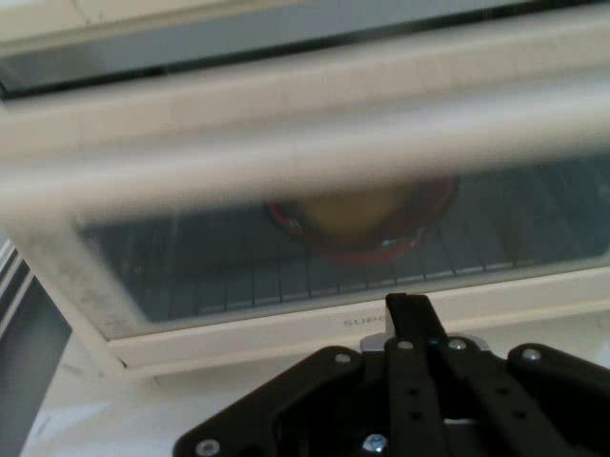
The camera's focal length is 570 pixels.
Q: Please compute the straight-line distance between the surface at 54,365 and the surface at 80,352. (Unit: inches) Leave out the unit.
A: 0.9
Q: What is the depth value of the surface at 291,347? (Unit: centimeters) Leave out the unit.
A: 44.6
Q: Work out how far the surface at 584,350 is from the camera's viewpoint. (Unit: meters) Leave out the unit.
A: 0.429
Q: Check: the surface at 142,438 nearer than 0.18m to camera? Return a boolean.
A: False
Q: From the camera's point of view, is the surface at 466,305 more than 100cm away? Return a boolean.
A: False
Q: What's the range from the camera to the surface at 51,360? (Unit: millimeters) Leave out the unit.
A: 518
